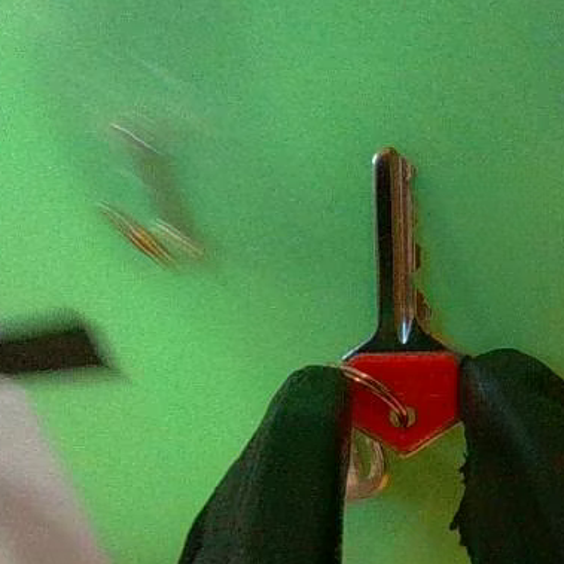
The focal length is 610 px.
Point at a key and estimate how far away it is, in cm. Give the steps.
Position in the image: (407, 372)
Edges: (373, 168), (415, 451)
Apparent span = √((415 - 373)² + (451 - 168)²) = 286 px
True span ≈ 4.9 cm
Distance from the camera = focal length × true span / apparent span = 610 × 4.9 / 286 = 10.5 cm
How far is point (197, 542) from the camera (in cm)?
6.8
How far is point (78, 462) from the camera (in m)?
0.174
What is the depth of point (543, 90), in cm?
8.0
